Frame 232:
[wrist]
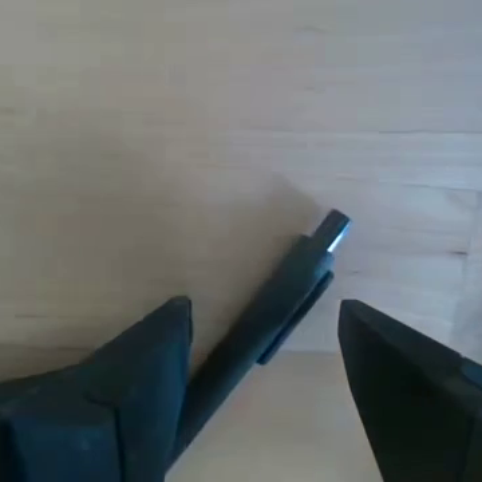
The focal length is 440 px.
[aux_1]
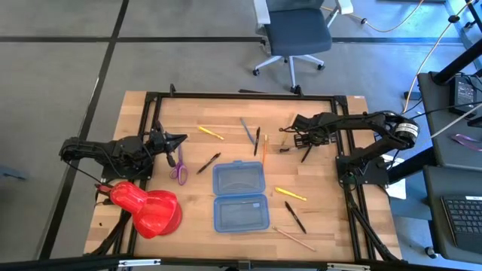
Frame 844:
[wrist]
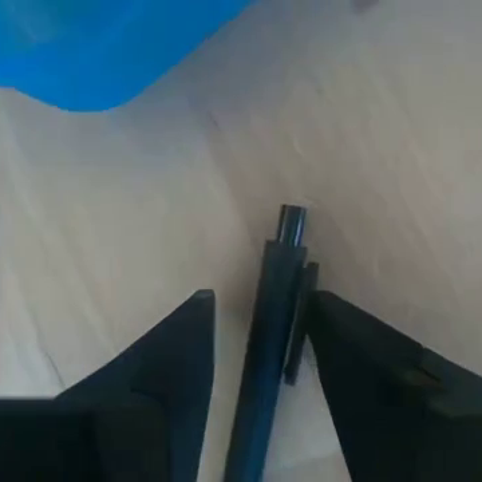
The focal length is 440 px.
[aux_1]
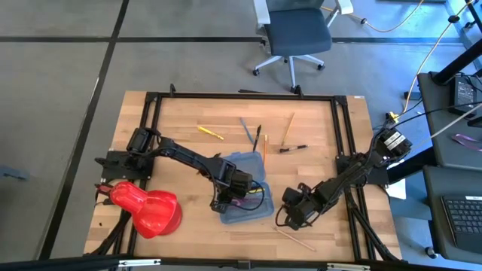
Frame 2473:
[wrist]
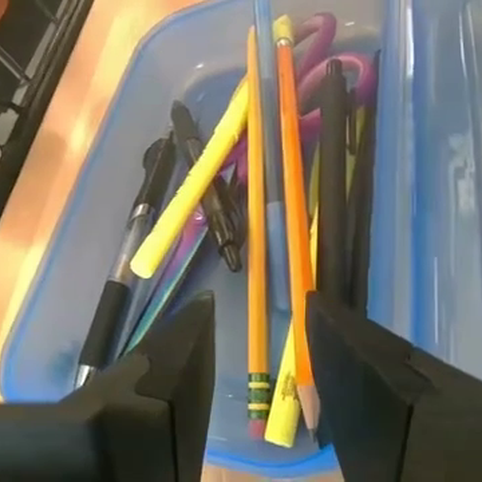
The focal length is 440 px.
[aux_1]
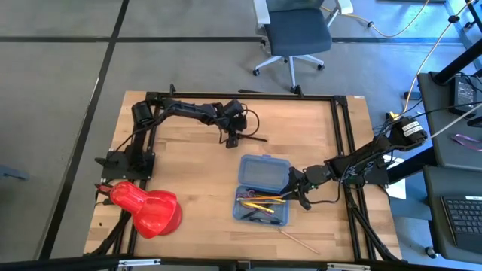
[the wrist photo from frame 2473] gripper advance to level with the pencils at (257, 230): 52 mm
